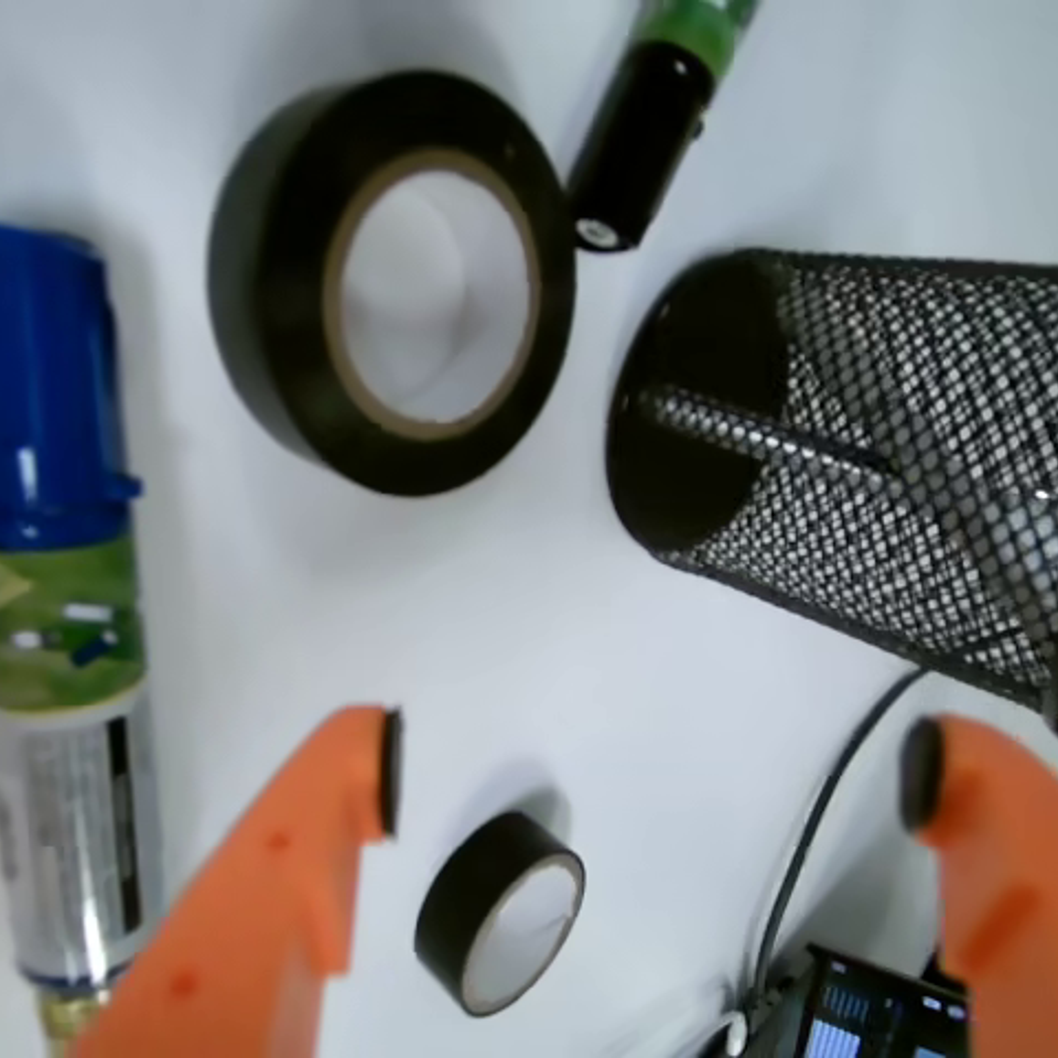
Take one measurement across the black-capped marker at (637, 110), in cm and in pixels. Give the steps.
True size: about 1.9 cm
Edge pixels: (605, 96), (696, 136)
Size in pixels = sqrt((696 - 605)^2 + (136 - 96)^2) = 99 px
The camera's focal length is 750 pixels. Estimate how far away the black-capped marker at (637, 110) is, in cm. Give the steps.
Depth = focal length * true size / size in pixels = 750 * 1.9 / 99 = 14.4 cm
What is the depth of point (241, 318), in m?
0.103
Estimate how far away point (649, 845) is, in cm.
27.6
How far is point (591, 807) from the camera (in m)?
0.237
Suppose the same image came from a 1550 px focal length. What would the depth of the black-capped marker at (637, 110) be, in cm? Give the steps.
Depth = focal length * true size / size in pixels = 1550 * 1.9 / 99 = 29.7 cm
